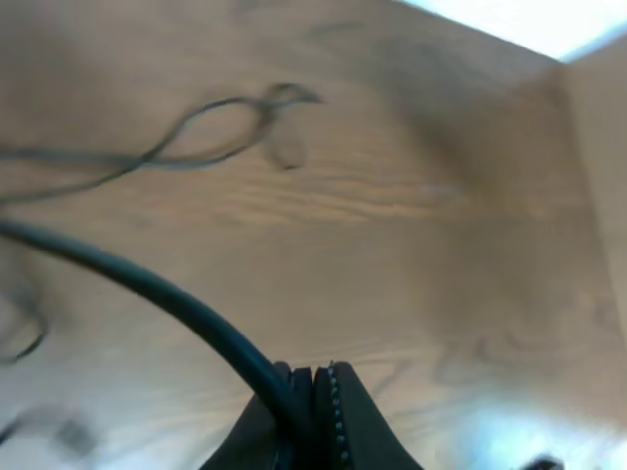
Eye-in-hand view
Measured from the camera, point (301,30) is 541 millimetres away.
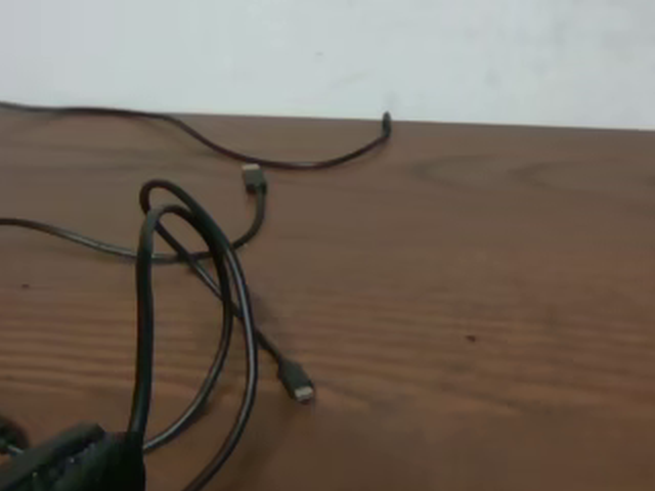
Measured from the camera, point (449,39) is 569 millimetres away.
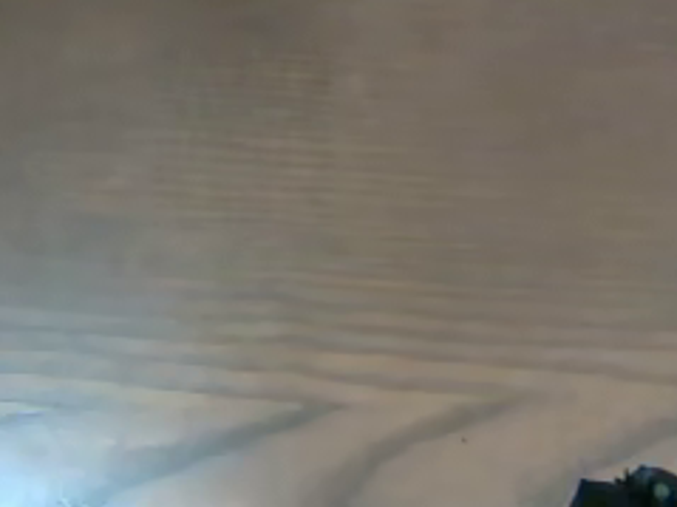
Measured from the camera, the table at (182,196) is 343 millimetres away.
